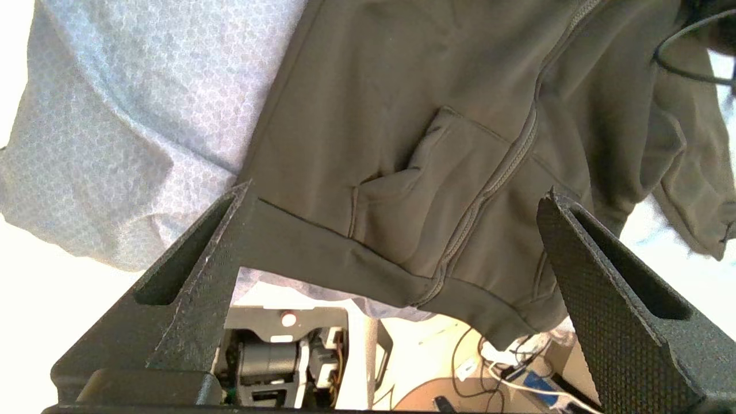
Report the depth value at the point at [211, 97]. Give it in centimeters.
About 20.7 cm from the camera.
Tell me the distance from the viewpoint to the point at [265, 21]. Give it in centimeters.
I'd estimate 21.3 cm.
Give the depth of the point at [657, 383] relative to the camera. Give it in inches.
The depth is 2.8 in.
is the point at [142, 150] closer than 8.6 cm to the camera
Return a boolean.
false
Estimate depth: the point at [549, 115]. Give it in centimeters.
31.5 cm.
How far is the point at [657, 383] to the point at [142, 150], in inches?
About 9.6 in, straight-line.
